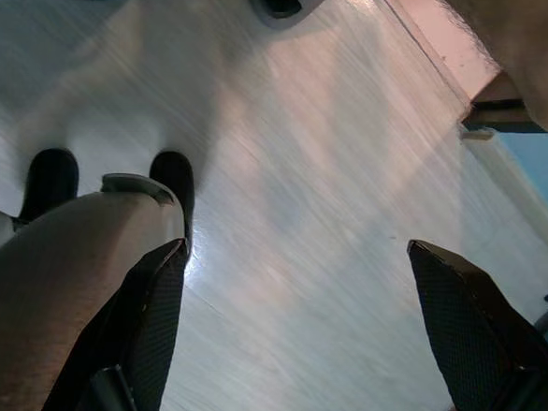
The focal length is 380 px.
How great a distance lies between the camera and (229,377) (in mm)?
694

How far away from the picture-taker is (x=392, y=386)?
781mm

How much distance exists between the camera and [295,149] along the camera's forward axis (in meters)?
0.622

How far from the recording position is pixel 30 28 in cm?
51.5

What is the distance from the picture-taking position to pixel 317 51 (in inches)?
23.41

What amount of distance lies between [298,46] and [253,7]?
8.7 centimetres

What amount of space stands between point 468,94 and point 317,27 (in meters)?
0.295

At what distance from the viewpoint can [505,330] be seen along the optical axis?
7.4 centimetres

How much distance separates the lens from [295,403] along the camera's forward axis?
0.737 metres

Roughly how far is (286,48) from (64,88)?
334 millimetres

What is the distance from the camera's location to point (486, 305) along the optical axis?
0.079 meters

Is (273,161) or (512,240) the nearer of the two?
(273,161)

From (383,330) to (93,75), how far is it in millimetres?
676

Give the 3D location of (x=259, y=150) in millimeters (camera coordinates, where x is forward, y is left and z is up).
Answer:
(610, 24, 89)

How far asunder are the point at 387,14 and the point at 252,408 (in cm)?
73.6

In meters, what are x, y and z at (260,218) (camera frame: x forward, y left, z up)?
(0.636, 0.023, -0.021)

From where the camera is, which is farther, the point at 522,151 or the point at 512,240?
the point at 512,240

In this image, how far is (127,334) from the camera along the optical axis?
7.2 centimetres

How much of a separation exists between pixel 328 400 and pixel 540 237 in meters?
0.535

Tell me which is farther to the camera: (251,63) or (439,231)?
(439,231)

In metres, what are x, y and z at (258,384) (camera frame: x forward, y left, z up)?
(0.710, 0.029, -0.334)
